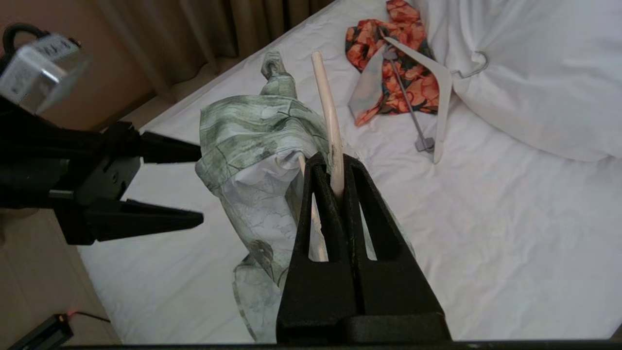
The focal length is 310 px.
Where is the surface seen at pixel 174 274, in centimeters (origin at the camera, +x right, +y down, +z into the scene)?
(-32.9, 23.3, 74.3)

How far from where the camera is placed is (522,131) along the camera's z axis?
2.660 ft

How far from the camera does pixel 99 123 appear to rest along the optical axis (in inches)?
68.47

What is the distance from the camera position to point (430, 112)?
907 mm

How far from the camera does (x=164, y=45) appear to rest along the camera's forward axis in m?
1.760

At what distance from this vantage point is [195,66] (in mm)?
1966

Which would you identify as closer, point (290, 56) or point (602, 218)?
point (602, 218)

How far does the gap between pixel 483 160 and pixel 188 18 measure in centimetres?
161.6

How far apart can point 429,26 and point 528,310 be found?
797 millimetres

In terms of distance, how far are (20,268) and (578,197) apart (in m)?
2.063

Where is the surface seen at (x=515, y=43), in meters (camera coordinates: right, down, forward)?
(0.488, -0.318, 0.742)

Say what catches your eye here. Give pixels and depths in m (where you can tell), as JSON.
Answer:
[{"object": "white clip hanger", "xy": [445, 89]}, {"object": "bunched shirt", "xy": [253, 146]}, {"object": "orange-and-black garment", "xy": [389, 72], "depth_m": 0.935}]

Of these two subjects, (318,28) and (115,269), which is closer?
(115,269)

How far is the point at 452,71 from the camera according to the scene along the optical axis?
866mm

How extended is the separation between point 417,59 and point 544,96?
0.337m

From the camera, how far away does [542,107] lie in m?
0.737

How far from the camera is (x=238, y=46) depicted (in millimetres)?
1868

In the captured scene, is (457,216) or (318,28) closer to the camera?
(457,216)
